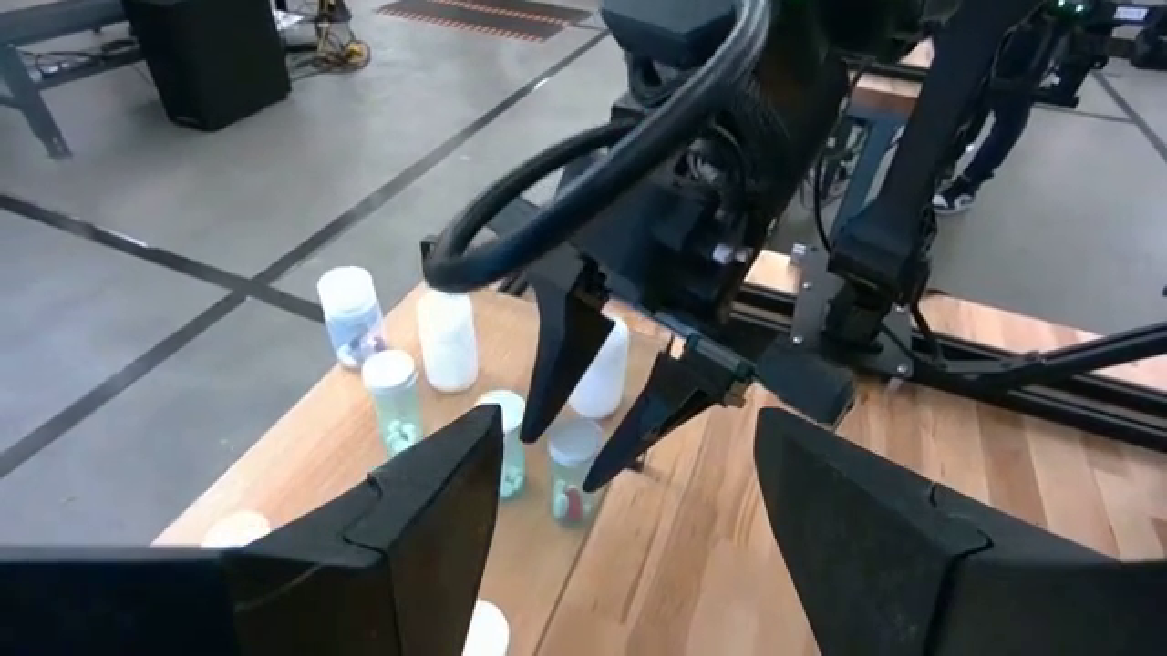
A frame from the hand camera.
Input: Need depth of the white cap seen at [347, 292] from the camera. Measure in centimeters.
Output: 36.6 cm
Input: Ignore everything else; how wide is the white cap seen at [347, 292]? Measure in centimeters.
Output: 3.1 cm
